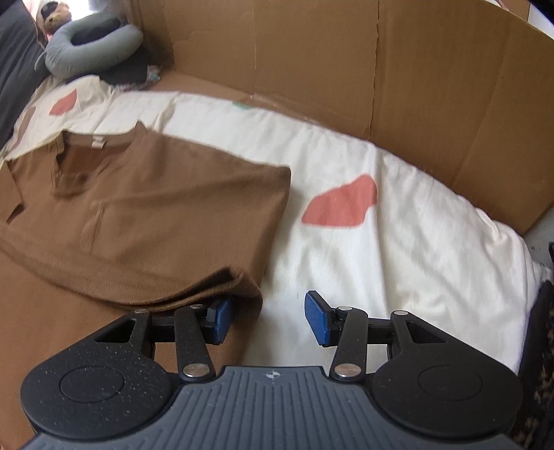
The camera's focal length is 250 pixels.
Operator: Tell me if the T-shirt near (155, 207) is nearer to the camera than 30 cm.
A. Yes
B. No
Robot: A
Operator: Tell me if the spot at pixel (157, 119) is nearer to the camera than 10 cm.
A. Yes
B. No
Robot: B
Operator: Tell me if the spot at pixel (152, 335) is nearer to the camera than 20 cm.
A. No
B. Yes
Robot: B
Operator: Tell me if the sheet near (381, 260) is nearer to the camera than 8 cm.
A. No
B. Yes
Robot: A
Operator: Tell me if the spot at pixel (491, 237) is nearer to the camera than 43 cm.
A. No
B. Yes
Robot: B
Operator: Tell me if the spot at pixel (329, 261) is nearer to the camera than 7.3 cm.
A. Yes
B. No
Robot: B
